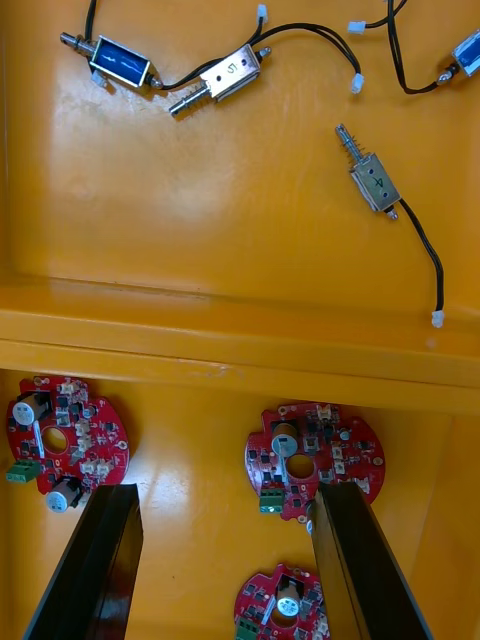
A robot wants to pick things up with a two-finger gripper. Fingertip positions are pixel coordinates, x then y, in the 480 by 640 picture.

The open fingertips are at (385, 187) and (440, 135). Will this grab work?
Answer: No

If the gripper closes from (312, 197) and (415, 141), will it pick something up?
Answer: Yes

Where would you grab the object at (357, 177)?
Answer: [[334, 187], [388, 148]]

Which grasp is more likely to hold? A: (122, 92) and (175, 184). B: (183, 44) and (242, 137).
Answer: B

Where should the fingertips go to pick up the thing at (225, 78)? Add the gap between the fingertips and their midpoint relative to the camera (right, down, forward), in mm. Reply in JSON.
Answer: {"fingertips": [[196, 59], [229, 121]], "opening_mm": 37, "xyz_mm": [-10, -122, 217]}

